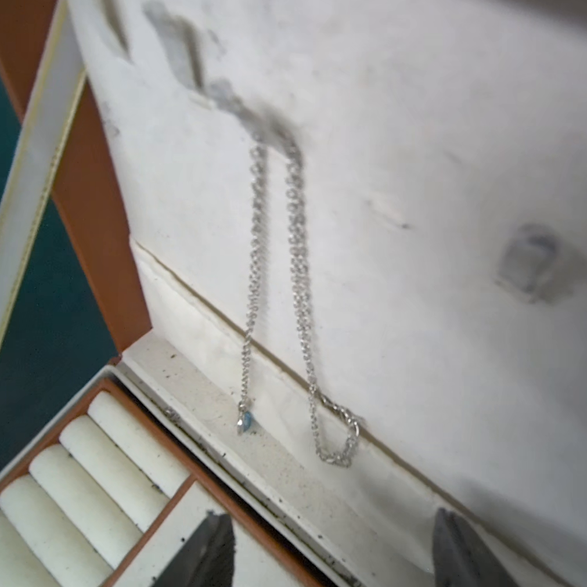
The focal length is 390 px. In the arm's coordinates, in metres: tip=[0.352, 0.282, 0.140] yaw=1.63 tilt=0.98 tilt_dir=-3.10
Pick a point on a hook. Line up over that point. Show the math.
Hook: pixel (273, 131)
Where the gripper would land: (318, 548)
Gap right in the image: about -0.012 m
Gap up in the image: about 0.067 m
Image right, in the arm's axes = (cos(yaw), sin(yaw)) = (cos(1.63), sin(1.63)) = (-0.059, 0.998)
Image up, in the arm's axes = (-sin(yaw), cos(yaw)) = (-0.998, -0.059)
Move = gap right * image right + gap up * image up = -0.012 * (-0.059, 0.998) + 0.067 * (-0.998, -0.059) = (-0.066, -0.016) m
Target = tip + move = (0.352, 0.282) + (-0.066, -0.016) = (0.286, 0.266) m
Length of the move = sqrt((-0.066)^2 + (-0.016)^2) = 0.068 m
Lined up to begin with (within 0.02 m)? 0.068 >= 0.02, so no
